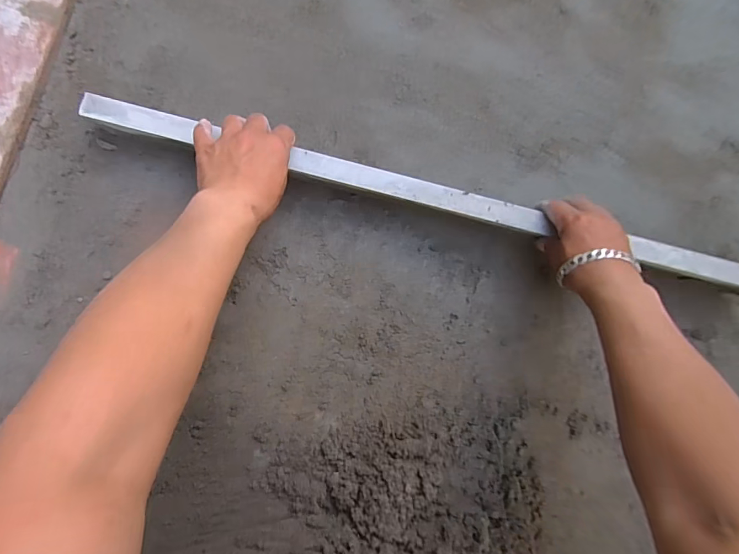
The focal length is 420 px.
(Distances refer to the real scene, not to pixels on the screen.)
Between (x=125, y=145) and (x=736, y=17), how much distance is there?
0.891 m

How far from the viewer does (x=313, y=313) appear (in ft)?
1.659

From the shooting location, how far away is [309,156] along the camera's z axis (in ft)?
1.529

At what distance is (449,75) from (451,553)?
1.867ft

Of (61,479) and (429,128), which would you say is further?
(429,128)

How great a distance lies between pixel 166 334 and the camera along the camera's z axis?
24.1cm

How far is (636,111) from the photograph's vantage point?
0.623 metres

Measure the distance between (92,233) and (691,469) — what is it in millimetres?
588

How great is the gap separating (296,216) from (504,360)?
32.2 cm

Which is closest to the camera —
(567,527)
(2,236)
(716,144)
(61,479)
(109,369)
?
(61,479)

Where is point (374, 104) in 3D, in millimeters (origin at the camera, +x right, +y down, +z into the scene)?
(5, -223, 548)

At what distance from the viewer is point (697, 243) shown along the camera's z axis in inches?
24.67

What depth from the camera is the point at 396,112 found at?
55.2 centimetres

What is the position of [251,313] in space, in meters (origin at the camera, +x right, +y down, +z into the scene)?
(-0.140, 0.043, 0.489)

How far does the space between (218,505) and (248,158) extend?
0.380m

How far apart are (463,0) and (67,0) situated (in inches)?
19.73

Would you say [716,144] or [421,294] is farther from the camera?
[716,144]

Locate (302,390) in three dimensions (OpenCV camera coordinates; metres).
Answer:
(-0.081, 0.135, 0.494)

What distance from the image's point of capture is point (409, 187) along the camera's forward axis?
0.481 m

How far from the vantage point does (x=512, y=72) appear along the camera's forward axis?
0.599 metres

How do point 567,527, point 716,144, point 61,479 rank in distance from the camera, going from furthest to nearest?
point 716,144
point 567,527
point 61,479

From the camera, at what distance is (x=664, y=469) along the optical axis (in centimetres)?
32.0

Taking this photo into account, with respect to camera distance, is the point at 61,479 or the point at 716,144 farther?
the point at 716,144
